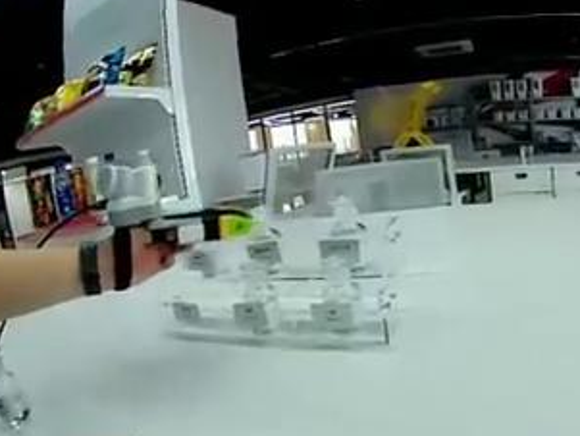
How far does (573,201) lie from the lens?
980mm

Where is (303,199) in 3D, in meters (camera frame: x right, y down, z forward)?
(0.064, -0.087, 1.940)

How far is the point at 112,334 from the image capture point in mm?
618

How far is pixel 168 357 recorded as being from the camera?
19.70 inches

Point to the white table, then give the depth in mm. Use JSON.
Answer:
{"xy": [498, 431], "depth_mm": 248}

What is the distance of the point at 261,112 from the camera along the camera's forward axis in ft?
19.194

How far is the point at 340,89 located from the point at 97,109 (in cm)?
485.6

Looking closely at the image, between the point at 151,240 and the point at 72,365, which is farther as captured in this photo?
the point at 72,365

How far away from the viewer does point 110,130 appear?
1439 millimetres

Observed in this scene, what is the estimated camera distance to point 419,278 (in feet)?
2.038

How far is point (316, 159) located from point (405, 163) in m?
0.661

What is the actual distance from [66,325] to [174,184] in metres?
0.762

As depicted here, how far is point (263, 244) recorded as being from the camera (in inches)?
21.05

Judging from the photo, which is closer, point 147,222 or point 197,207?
point 147,222

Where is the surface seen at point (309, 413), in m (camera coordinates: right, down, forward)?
(0.013, 0.174, 0.333)

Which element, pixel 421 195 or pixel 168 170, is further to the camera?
pixel 168 170

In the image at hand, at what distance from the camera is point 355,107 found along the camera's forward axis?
5.507m

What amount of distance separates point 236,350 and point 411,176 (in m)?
0.980
